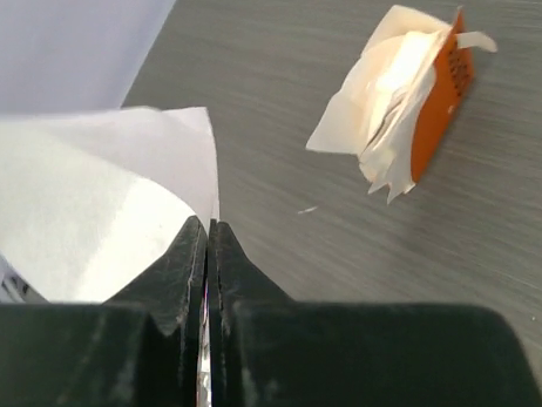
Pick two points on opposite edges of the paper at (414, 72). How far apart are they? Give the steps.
True size ≈ 13.5 cm
Edge pixels: (359, 165), (444, 22)
Size in the image = √((444 - 359)² + (165 - 22)²) = 166 px
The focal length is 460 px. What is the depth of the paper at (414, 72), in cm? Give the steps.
Depth = focal length · true size / size in the image = 460 · 13.5 / 166 = 37.4 cm
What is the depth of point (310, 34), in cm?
61.1
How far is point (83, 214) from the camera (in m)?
0.174
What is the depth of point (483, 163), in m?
0.436
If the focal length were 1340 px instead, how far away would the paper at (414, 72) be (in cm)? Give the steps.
Depth = focal length · true size / size in the image = 1340 · 13.5 / 166 = 109.0 cm
